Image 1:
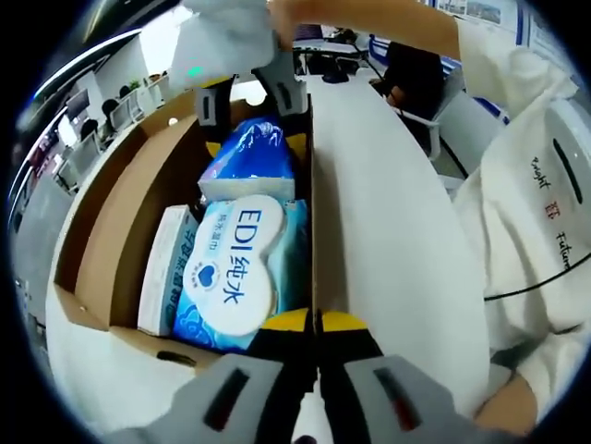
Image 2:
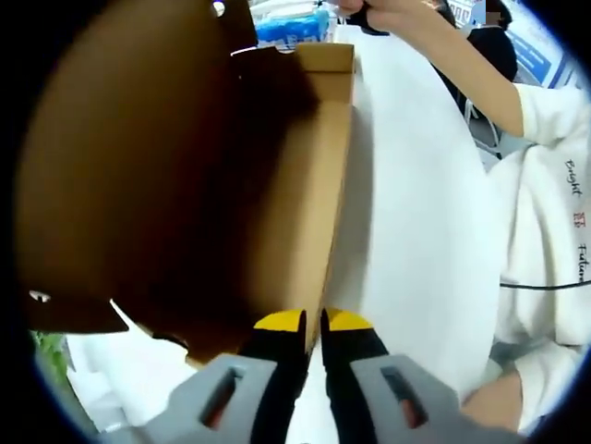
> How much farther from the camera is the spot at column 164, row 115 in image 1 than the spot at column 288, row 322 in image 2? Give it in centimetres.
12.3 centimetres.
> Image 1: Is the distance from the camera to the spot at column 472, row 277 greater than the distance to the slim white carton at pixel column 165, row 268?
Yes.
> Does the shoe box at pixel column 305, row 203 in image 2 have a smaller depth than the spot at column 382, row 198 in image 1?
Yes.
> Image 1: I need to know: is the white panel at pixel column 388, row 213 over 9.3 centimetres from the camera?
Yes.
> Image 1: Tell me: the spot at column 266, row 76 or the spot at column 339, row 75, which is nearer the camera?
The spot at column 266, row 76.
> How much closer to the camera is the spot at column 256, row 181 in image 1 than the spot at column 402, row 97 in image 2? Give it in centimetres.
6.3 centimetres.
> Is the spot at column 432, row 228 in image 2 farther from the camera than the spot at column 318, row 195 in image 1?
No.
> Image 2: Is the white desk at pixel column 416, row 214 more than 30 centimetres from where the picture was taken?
No.
